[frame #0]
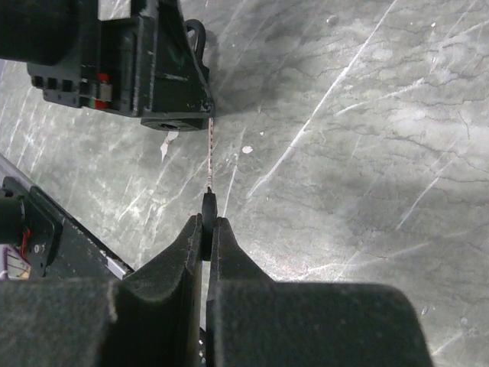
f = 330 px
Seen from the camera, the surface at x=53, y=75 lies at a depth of 18.6 cm.
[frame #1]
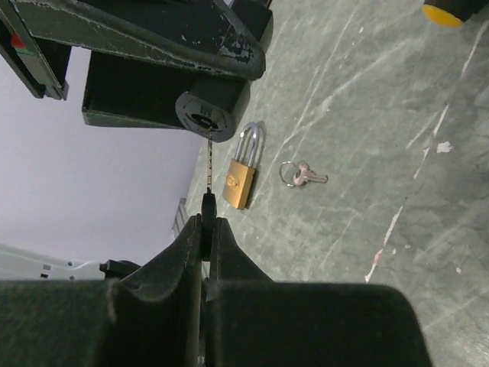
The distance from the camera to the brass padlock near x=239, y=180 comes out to 38.8 cm.
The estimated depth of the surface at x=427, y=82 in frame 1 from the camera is 19.1 cm.
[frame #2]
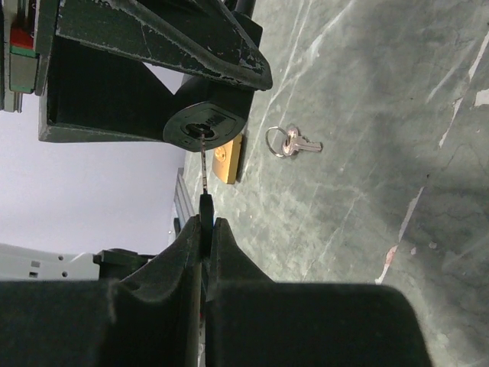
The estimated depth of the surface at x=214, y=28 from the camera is 12.1 cm.
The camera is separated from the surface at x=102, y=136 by 15.6 cm.
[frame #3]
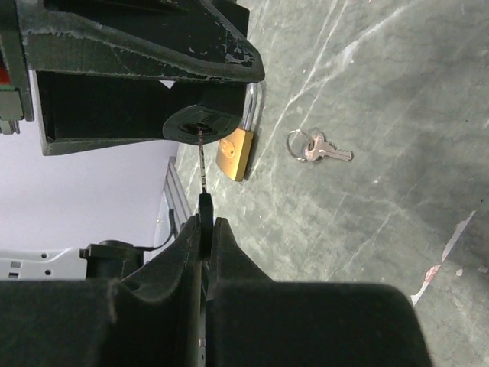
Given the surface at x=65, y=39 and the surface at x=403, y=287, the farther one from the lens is the surface at x=403, y=287.
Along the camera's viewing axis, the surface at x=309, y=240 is 22.8 cm out.
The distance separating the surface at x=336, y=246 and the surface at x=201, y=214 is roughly 10.3 cm.
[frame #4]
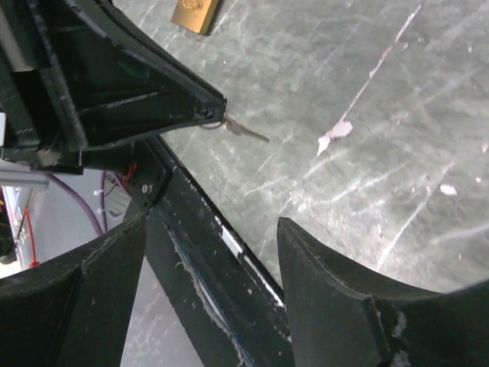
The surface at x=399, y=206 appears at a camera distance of 21.6 cm.
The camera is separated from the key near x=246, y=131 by 30.9 cm.
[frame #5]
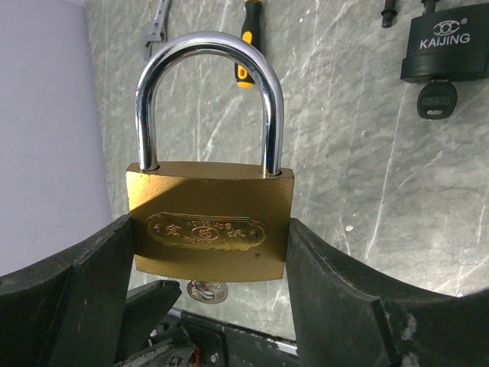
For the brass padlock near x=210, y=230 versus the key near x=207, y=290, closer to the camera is the brass padlock.
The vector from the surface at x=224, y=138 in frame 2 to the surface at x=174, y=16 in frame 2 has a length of 5.6 cm.
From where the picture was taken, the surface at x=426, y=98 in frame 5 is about 26.7 cm away.
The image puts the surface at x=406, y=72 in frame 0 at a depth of 17.6 cm.
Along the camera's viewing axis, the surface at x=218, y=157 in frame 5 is 47.5 cm out.
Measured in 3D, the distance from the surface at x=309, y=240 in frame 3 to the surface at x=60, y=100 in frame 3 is 17.1 cm.
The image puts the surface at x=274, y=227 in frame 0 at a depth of 21.2 cm.
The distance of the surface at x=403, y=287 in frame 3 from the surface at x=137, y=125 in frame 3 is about 14.9 cm.
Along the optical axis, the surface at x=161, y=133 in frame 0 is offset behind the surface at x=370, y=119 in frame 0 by 10.3 cm.
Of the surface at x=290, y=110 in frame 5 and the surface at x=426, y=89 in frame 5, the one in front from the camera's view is the surface at x=426, y=89 in frame 5.
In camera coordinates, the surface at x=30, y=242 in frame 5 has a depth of 65.5 cm.
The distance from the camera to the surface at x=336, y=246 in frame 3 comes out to 20.5 cm.
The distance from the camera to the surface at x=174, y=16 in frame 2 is 11.2 cm.
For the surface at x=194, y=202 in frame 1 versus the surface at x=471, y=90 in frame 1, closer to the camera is the surface at x=471, y=90 in frame 1.
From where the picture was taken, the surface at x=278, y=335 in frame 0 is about 3.0 cm away.
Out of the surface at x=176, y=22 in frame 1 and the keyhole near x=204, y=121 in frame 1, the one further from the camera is the keyhole near x=204, y=121 in frame 1.
